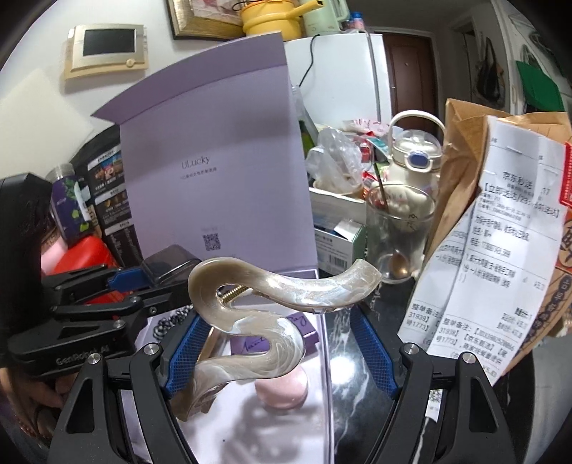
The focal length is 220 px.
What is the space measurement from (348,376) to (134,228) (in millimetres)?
314

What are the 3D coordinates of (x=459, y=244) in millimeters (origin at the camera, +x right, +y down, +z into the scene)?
(116, 0, 109)

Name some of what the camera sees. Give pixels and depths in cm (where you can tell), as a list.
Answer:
- pink round tin (282, 391): 16.6 cm
- glass (397, 232)
- white kettle (411, 157): 24.0 cm

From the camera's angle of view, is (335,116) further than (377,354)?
Yes

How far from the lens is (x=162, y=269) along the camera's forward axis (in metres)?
0.143

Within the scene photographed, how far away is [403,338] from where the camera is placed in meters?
0.144

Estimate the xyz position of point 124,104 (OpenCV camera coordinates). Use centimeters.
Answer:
(-17.5, -15.6, 16.1)

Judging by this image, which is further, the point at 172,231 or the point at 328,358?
the point at 172,231

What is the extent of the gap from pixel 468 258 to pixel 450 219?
30mm

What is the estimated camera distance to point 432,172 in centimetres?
23.8

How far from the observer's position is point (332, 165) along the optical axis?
11.85 inches

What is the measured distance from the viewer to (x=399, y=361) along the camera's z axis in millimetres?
65

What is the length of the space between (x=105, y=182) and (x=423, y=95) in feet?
12.428

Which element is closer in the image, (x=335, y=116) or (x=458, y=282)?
(x=458, y=282)

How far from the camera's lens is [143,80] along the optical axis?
5.40 inches

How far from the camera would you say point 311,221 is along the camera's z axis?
0.218m

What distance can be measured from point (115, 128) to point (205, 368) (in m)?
0.305

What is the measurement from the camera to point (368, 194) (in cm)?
24.0
